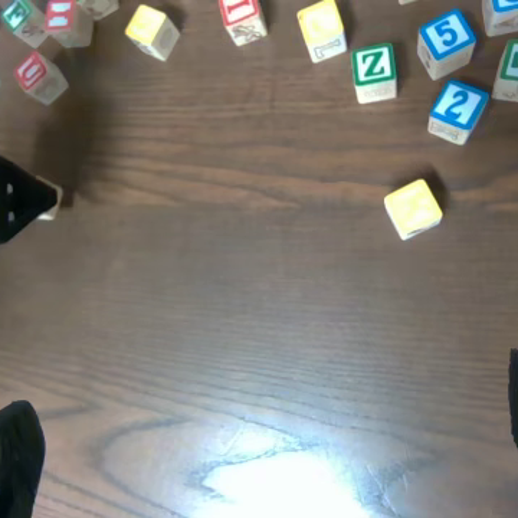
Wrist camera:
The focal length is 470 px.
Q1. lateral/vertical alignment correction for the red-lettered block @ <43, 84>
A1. 20.6 cm left; 3.8 cm up.

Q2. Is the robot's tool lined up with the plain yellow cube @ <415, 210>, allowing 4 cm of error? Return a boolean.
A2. False

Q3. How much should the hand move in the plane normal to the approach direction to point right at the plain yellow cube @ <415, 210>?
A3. 10.4 cm right; 3.4 cm down.

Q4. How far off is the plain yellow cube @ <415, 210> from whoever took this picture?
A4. Approx. 32.2 cm.

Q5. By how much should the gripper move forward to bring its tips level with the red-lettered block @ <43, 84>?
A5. Approx. 38.6 cm.

